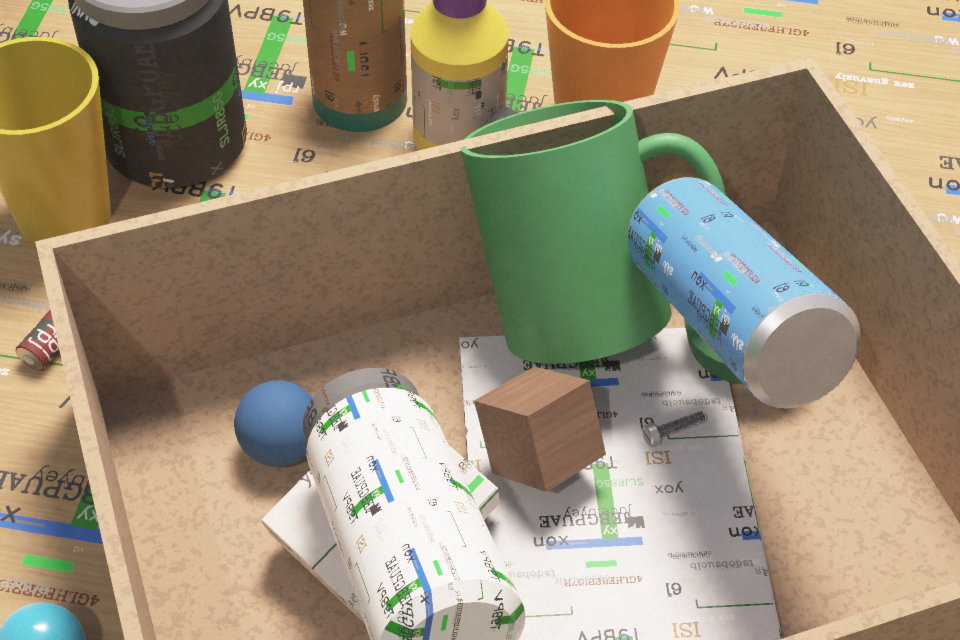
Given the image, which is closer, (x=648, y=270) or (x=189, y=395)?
(x=648, y=270)

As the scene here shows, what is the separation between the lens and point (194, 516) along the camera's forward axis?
2.455 ft

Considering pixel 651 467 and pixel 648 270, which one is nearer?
pixel 648 270

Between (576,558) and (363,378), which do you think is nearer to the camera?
(363,378)

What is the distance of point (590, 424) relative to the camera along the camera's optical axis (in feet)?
2.38

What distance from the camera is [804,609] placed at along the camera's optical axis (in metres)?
0.72

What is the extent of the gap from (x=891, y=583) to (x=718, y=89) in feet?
0.85

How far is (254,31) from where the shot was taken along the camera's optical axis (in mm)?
976

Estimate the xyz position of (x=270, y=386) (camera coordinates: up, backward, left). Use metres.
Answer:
(-0.033, -0.748, 0.103)

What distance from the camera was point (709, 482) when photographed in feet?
2.46

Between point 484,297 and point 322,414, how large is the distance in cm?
18.9

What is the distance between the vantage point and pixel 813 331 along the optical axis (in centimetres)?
61.7

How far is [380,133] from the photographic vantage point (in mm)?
920

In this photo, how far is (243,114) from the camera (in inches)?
35.21

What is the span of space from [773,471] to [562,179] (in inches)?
7.46

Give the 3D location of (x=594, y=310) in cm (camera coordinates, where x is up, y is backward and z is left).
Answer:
(0.5, -73.3, -5.5)

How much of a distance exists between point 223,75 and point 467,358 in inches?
8.36
